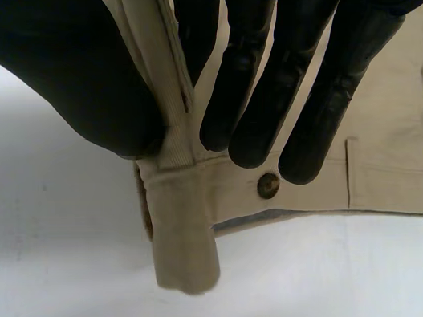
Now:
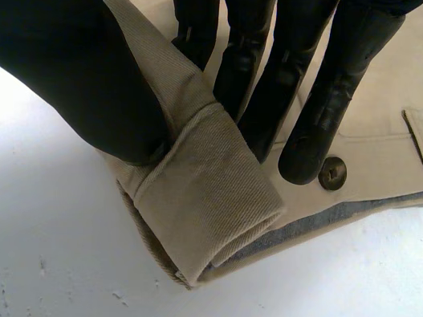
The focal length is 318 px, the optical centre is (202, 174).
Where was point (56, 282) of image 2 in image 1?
[52, 202]
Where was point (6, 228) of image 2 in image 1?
[22, 160]
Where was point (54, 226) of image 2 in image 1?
[54, 164]
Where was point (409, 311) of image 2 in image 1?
[311, 273]
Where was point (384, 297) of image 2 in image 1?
[293, 259]
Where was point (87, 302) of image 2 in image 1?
[71, 219]
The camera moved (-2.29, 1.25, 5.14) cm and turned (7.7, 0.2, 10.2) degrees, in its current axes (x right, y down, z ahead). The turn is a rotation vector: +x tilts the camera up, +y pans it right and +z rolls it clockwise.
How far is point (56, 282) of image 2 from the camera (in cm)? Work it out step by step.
Match in image 1: (52, 202)
Lens distortion: small
Corrected for the turn = (52, 202) rotated by (-7.7, -0.2, -10.2) degrees = (58, 273)
Shift in y = 273 − 282 = -9 px, too small to triangulate
Estimated depth ≈ 12.0 cm
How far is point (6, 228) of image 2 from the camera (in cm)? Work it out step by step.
Match in image 1: (22, 160)
Lens distortion: small
Corrected for the turn = (22, 160) rotated by (-7.7, -0.2, -10.2) degrees = (23, 235)
Shift in x = 23 − 6 = 17 px
Pixels from centre = 23 − 202 = -179 px
Depth = (focal length × move right − pixels from centre × move ahead) / shift = (318 × (-2.29) − (-179) × 5.14) / 17 = (-728.22 − (-920.06)) / 17 = 191.84 / 17 = 11.3 cm
